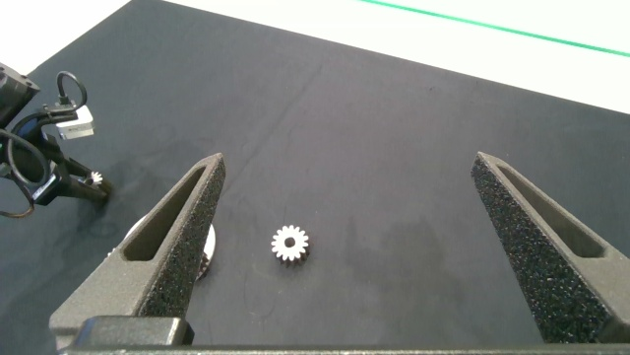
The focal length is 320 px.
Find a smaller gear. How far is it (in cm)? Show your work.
Pixel: (291, 248)
Endpoints: (281, 229), (300, 261)
Apparent size = √((300 - 281)² + (261 - 229)²) = 37 px
Actual size ≈ 5.3 cm
Depth = focal length · actual size / apparent size = 320 · 5.3 / 37 = 45.8 cm
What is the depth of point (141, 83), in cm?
69.0
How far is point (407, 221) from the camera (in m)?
0.483
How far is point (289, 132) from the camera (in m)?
0.590
